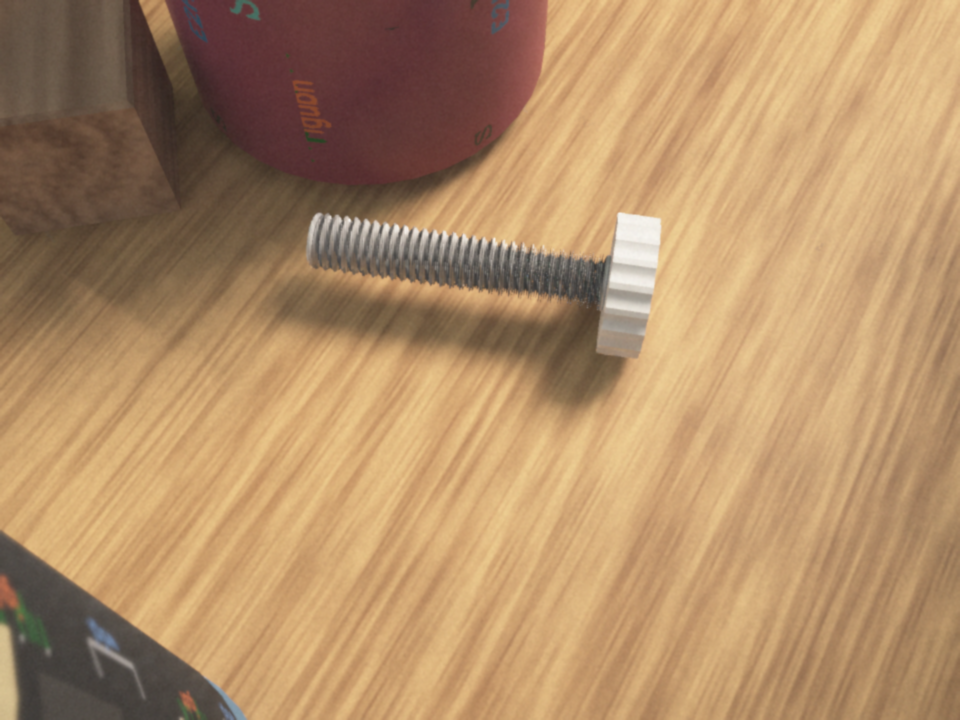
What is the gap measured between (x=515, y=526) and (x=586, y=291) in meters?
0.049

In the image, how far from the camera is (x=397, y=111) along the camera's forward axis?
0.209 metres

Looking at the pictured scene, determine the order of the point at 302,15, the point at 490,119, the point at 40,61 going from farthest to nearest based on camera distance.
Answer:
the point at 490,119 → the point at 40,61 → the point at 302,15

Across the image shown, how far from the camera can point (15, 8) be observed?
212mm

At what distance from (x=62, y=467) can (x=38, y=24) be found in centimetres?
9.1

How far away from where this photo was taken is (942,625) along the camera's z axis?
0.626ft

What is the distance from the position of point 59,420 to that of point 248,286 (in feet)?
0.157

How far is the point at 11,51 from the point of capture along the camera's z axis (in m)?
0.207

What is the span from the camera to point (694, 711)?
0.604ft

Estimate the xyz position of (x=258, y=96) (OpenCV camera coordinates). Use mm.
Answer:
(-45, -54, 210)

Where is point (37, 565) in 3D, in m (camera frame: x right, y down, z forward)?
(-0.045, 0.021, 0.103)

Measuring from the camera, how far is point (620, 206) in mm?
234

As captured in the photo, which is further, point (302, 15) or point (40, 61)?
point (40, 61)

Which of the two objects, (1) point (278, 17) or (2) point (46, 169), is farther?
(2) point (46, 169)

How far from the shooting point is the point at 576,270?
0.206 m

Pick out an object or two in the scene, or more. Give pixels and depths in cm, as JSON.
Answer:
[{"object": "bolt", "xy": [506, 268], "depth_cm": 20.5}]

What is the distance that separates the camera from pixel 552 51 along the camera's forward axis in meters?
0.255

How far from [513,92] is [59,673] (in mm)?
170
